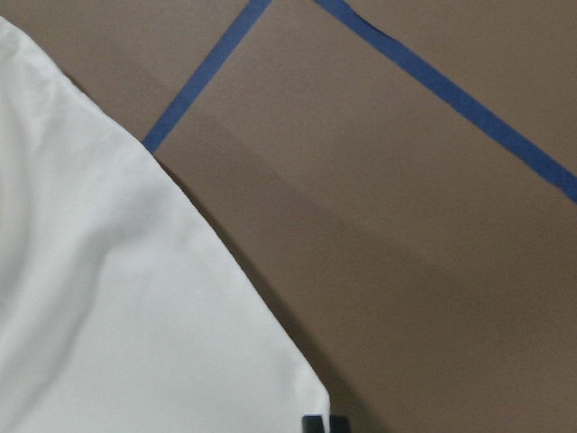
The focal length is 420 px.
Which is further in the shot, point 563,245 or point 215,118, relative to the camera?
point 215,118

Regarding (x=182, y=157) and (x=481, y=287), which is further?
(x=182, y=157)

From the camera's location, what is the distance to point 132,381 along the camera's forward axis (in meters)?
0.23

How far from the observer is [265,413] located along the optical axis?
0.21 meters

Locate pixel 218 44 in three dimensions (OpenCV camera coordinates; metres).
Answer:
(-0.039, -0.094, 0.231)

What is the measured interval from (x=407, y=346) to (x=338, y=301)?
0.04 meters

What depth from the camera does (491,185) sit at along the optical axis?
8.11 inches

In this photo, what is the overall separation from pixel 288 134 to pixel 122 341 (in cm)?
14.7

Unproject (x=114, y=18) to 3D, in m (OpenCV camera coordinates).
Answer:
(-0.102, -0.114, 0.242)

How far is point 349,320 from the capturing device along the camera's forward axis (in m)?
0.22

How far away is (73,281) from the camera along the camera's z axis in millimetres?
237

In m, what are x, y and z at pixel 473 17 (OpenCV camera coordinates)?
(0.092, -0.099, 0.209)

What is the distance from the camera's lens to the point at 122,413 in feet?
0.76

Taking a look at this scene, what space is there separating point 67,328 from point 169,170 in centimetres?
10.8

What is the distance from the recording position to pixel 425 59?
21.2 centimetres

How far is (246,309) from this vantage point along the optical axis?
214 millimetres

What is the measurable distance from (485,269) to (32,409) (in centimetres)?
26.5

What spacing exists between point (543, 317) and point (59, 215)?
0.857 feet

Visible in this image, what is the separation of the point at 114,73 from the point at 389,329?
0.685 feet

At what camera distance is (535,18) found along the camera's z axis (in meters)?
0.20

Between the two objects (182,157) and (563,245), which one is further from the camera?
(182,157)
